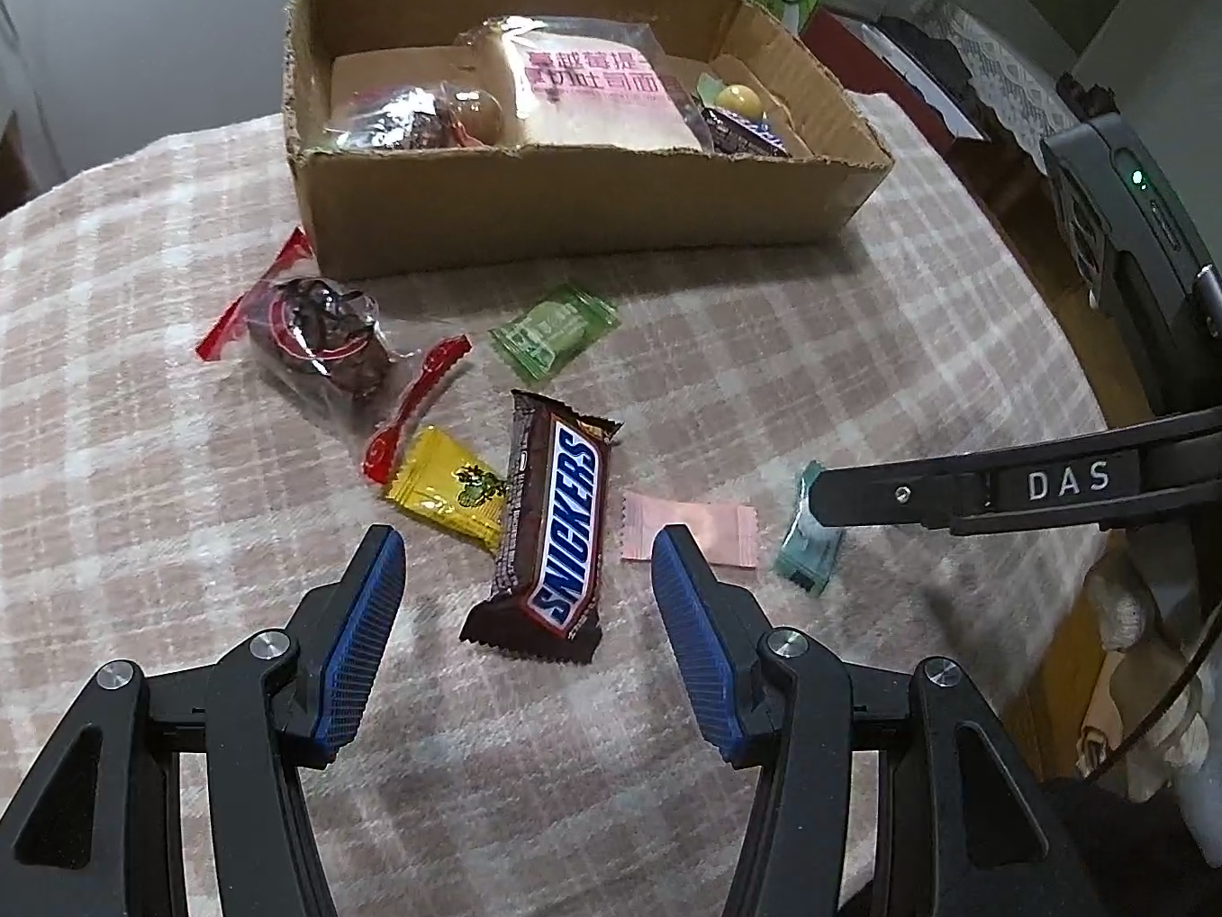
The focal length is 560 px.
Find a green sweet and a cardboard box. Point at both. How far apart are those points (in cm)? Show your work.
Green sweet: pixel (554, 330), depth ≈ 19.7 cm
Cardboard box: pixel (585, 208), depth ≈ 18.7 cm
Offset across the image ≈ 4.4 cm
Depth offset = 19.7 - 18.7 = 1.0 cm
Distance = sqrt(offset across the image^2 + depth offset^2) = sqrt(4.4^2 + 1.0^2) = 4.5 cm
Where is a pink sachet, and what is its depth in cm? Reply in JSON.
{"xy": [719, 532], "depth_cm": 17.5}
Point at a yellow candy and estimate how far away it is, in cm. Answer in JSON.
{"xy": [450, 489], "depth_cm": 16.2}
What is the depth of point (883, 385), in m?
0.225
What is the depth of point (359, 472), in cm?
16.7
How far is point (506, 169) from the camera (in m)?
0.157
